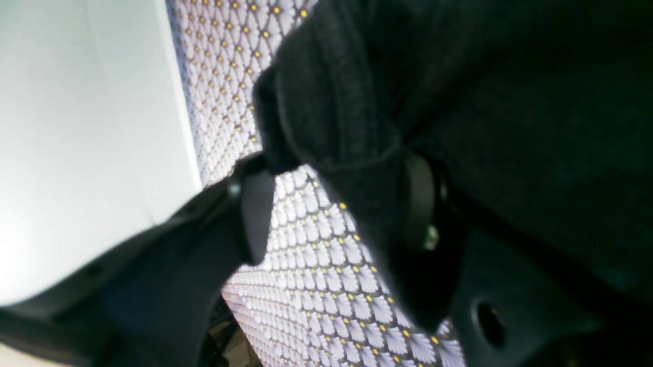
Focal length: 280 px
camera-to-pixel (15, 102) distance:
405mm
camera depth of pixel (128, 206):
545mm
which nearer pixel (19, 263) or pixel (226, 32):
Pixel (226, 32)
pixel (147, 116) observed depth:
504mm
